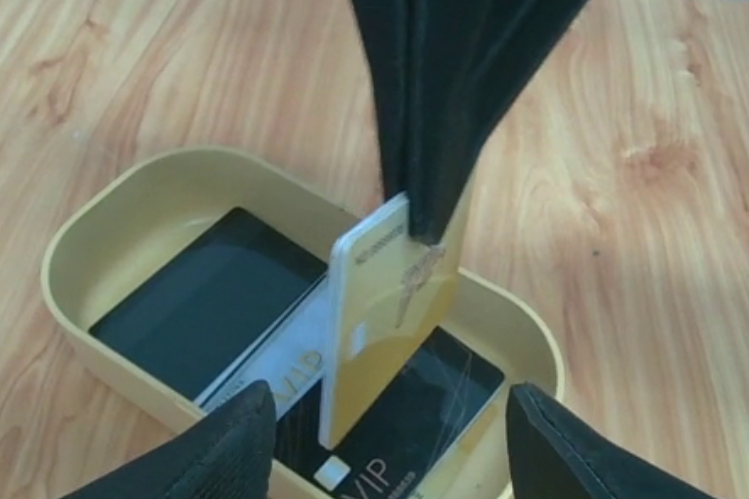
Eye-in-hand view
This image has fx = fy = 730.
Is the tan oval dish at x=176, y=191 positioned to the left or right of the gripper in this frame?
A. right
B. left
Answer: B
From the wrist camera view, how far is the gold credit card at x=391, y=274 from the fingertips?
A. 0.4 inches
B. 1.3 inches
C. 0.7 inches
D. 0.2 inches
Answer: B
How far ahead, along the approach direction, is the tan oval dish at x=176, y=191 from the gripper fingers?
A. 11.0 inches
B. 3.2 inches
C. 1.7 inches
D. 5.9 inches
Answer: D
